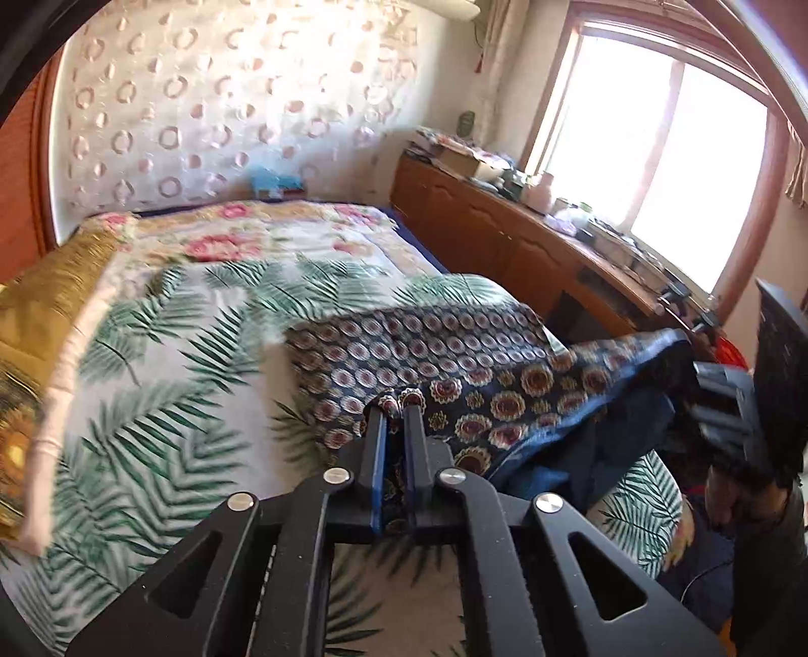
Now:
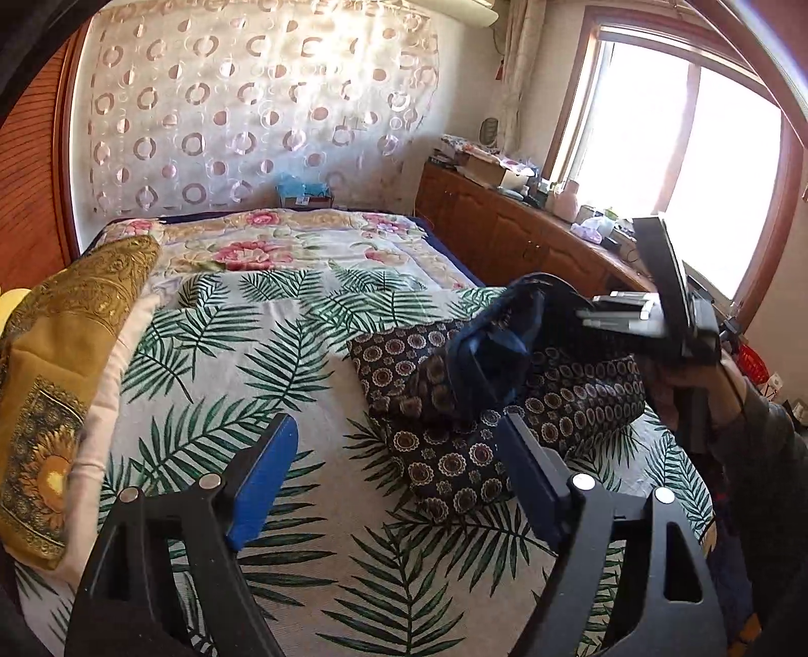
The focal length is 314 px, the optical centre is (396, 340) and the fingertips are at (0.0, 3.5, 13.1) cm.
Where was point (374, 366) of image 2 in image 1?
[305, 352]
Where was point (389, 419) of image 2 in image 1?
[315, 403]
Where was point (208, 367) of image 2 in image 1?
[155, 352]
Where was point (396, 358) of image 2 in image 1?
[327, 344]
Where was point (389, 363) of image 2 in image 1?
[320, 349]
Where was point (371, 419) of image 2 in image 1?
[298, 403]
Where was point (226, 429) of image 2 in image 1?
[165, 410]
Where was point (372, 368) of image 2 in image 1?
[304, 353]
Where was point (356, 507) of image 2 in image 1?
[275, 485]
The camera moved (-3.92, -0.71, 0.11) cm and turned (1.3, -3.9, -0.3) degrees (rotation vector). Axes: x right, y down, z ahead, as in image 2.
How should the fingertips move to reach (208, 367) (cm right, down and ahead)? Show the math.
Same point in image 1: (155, 352)
Lens distortion: too large to triangulate
Depth ≈ 22.1 cm
Right of the camera ≈ -15.2 cm
Down from the camera ≈ 2.1 cm
From the fingertips = (right, down, depth) - fingertips = (-15.2, 2.1, 22.1) - (0.0, 3.5, 13.1) = (-15.2, -1.4, 9.0) cm
Between the fingers? no
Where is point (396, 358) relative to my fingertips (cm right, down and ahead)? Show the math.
Same point in image 1: (327, 344)
Lens distortion: small
Without the rotation = (327, 344) rotated by (-1.3, 3.9, 0.3) degrees = (349, 351)
Disparity in x = 349 - 396 = -47 px
Pixels from centre = 349 - 396 = -47 px
Depth = (focal length * move right - pixels from centre * move ahead) / disparity = (314 * (-3.92) - (-47) * 0.11) / (-47) = (-1230.88 - (-5.17)) / (-47) = -1225.71 / (-47) = 26.1 cm
Right of the camera = (x - centre x) * depth / focal length = (396 - 396) * 26.1 / 314 = 0.0 cm
Down from the camera = (y - centre y) * depth / focal length = (358 - 340) * 26.1 / 314 = 1.5 cm
From the fingertips = (right, down, depth) - fingertips = (0.0, 1.5, 26.1) - (0.0, 3.5, 13.1) = (0.0, -2.0, 13.0) cm
Between the fingers? no
